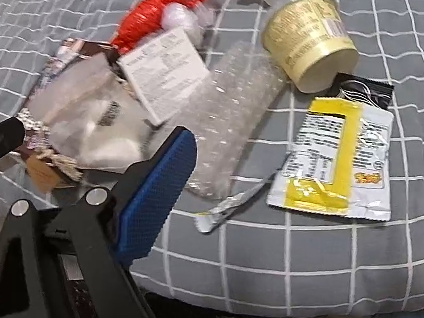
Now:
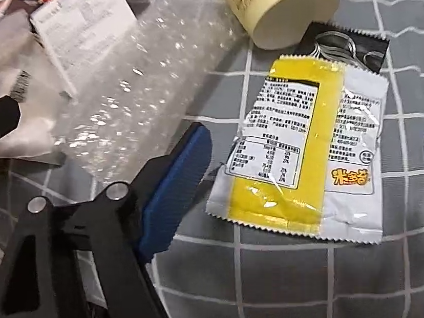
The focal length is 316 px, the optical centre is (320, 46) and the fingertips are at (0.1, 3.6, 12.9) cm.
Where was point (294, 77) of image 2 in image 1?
[327, 112]
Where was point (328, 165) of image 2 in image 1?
[352, 170]
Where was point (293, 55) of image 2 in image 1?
[325, 97]
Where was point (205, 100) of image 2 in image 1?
[262, 128]
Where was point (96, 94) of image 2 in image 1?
[183, 122]
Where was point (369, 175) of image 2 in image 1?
[380, 177]
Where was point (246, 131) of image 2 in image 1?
[296, 148]
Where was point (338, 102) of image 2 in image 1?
[358, 128]
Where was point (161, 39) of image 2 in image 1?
[233, 84]
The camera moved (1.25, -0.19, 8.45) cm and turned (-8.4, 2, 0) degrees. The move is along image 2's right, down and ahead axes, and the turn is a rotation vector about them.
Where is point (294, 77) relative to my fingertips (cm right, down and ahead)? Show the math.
Match in image 1: (327, 112)
Lens distortion: small
Without the rotation = (327, 112) rotated by (8.4, -2, 0) degrees = (316, 65)
Parallax in x = 316 - 294 = 22 px
Pixels from centre = 316 - 320 = -4 px
Depth = (focal length * move right - pixels from centre * move ahead) / parallax = (316 * 1.25 - (-4) * 8.45) / 22 = (395 - (-33.8)) / 22 = 428.8 / 22 = 19.5 cm
Right of the camera = (x - centre x) * depth / focal length = (294 - 320) * 19.5 / 316 = -1.6 cm
Down from the camera = (y - centre y) * depth / focal length = (77 - 46) * 19.5 / 316 = 1.9 cm
Offset = (right, down, depth) - fingertips = (-1.6, 1.9, 19.5) - (0.1, 3.6, 12.9) = (-1.7, -1.7, 6.6) cm
If I closed now, would that point be between the fingertips? no
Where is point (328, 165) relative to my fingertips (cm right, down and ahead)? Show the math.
Match in image 1: (352, 170)
Lens distortion: too large to triangulate
Estimated depth ~ 15.7 cm
Right of the camera ~ 0.4 cm
Down from the camera ~ 6.2 cm
Offset = (right, down, depth) - fingertips = (0.4, 6.2, 15.7) - (0.1, 3.6, 12.9) = (0.3, 2.6, 2.8) cm
If I closed now, would that point be between the fingertips? no
